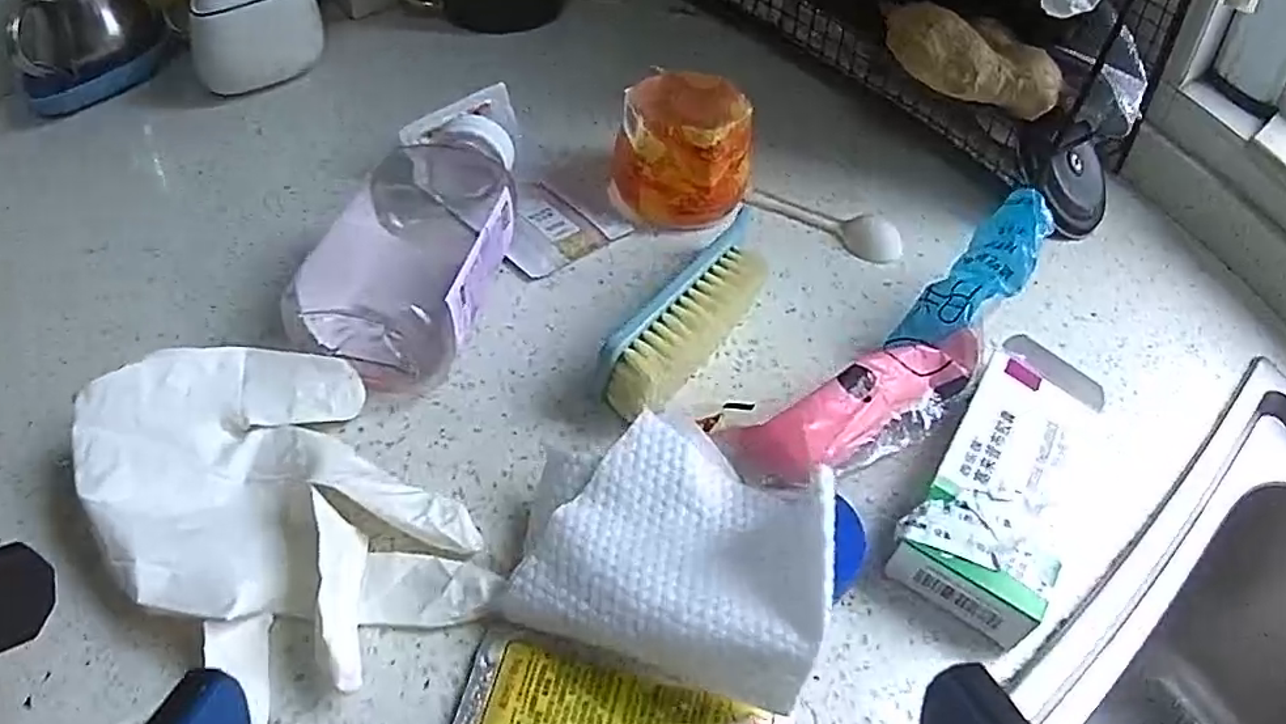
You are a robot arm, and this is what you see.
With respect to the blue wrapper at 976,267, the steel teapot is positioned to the left in the frame.
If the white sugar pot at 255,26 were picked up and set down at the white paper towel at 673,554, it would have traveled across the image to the right.
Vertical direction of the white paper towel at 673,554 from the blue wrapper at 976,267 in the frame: down
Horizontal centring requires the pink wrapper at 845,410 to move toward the left.
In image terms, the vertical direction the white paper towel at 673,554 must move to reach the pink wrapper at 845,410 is up.
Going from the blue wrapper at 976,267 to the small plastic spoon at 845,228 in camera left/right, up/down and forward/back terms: 3.8 cm to the left, 3.1 cm up and 6.5 cm forward.
